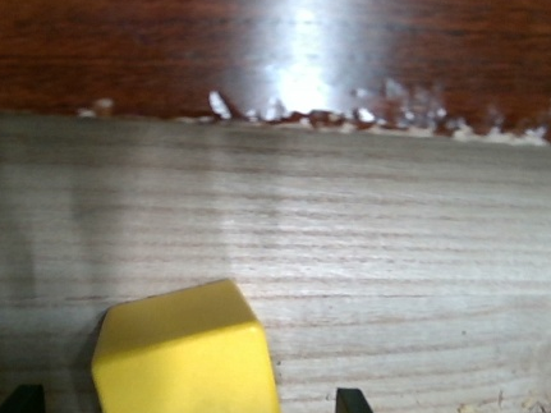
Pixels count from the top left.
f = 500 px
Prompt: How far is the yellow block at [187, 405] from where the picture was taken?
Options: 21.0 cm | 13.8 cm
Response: 13.8 cm

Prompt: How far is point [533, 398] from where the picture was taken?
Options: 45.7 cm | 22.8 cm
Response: 22.8 cm

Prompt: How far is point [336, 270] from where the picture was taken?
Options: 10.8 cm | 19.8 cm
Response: 19.8 cm

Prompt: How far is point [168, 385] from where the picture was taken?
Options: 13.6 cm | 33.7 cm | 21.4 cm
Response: 13.6 cm

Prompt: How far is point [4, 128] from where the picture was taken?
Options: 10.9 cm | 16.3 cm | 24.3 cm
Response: 16.3 cm

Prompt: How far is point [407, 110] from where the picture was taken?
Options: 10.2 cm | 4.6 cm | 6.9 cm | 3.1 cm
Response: 10.2 cm

